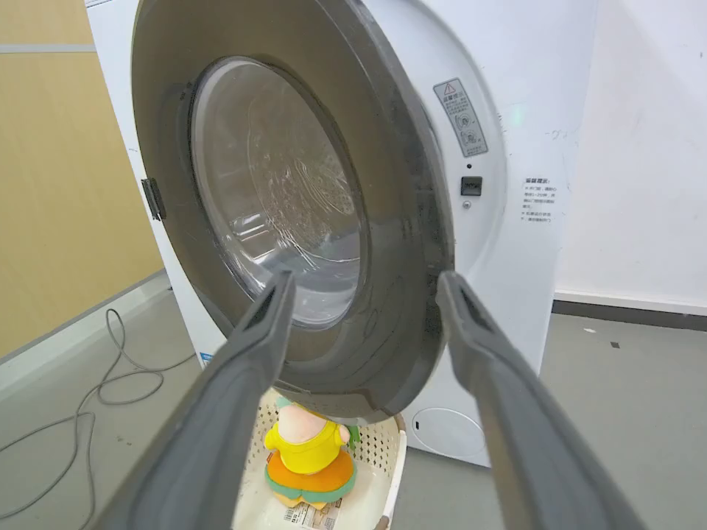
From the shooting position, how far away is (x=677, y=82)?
62.4cm

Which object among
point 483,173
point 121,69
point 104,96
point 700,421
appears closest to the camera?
point 483,173

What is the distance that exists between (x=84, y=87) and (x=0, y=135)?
241 millimetres

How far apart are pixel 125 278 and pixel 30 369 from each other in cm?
33.1

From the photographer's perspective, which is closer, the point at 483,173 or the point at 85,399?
the point at 483,173

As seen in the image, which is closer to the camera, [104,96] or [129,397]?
[129,397]

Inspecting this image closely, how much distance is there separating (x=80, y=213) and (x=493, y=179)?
3.528 ft

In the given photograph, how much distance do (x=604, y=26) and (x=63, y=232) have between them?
4.323ft

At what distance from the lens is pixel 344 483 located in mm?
542

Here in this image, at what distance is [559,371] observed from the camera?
0.749m

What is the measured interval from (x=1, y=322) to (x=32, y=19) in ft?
2.384

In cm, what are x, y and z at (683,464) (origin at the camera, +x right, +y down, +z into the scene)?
(53.2, 32.2, 54.4)

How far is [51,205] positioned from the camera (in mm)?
912

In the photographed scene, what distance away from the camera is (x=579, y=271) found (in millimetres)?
839

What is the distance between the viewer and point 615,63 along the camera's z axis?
2.129ft

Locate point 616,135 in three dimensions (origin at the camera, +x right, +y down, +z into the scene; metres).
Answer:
(0.529, -0.260, 0.698)

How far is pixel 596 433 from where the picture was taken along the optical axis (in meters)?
0.614

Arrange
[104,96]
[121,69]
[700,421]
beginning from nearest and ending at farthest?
[121,69], [700,421], [104,96]

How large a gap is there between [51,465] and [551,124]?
3.214 feet

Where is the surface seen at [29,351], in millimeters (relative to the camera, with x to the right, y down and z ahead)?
(-837, 224, 917)

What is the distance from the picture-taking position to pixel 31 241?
34.83 inches

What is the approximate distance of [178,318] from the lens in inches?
43.42

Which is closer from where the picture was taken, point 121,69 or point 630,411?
point 121,69
